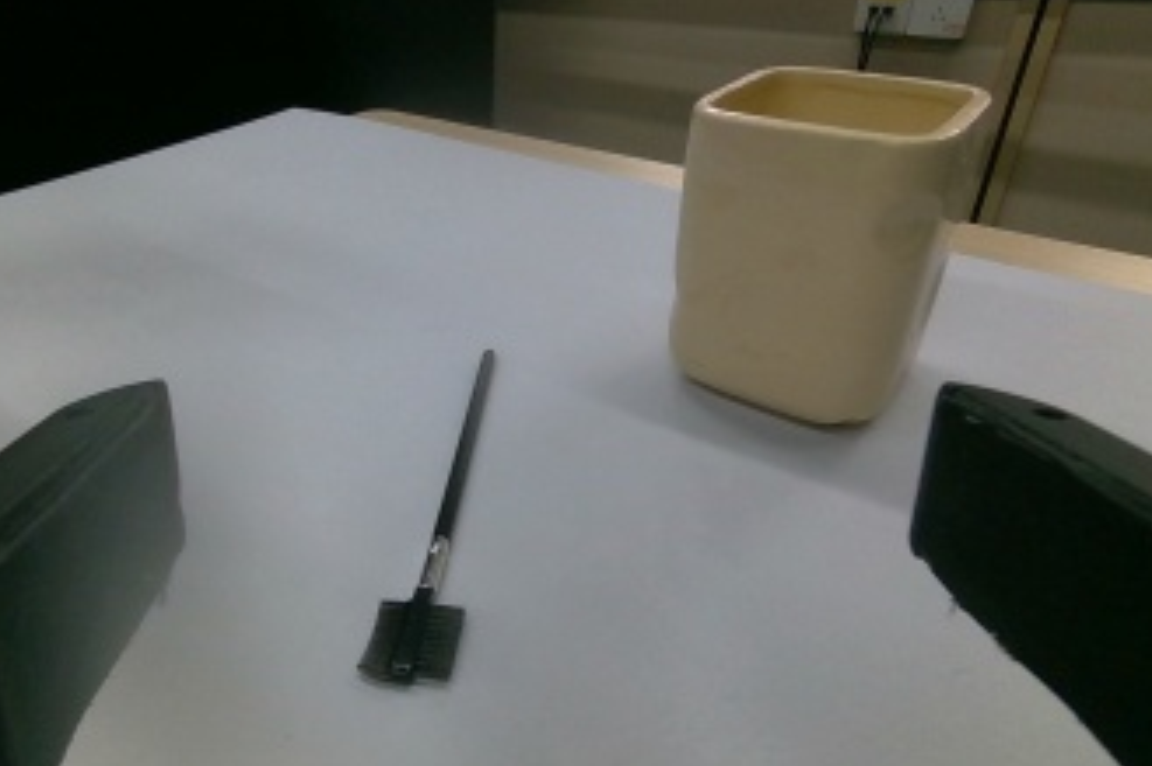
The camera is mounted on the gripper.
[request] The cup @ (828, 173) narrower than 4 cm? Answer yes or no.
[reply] No.
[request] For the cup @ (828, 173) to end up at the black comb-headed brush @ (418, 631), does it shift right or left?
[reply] Left.
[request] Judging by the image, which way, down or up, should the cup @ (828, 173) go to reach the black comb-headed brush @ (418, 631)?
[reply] Down.
